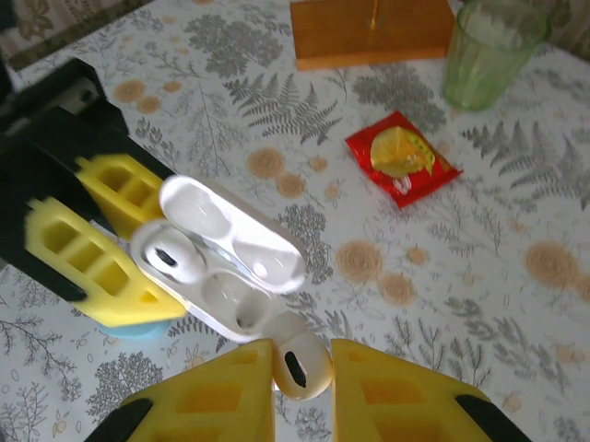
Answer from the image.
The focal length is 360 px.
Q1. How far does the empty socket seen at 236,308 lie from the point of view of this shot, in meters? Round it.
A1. Around 0.13 m.

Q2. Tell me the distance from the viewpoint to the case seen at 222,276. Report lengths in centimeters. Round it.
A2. Its depth is about 13 cm.

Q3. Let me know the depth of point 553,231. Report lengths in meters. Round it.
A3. 0.34 m.

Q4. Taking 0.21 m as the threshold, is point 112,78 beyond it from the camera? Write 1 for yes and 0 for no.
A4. 1

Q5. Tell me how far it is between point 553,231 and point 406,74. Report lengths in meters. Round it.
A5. Close to 0.25 m.

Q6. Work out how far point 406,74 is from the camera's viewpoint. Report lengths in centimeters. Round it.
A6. Around 44 cm.

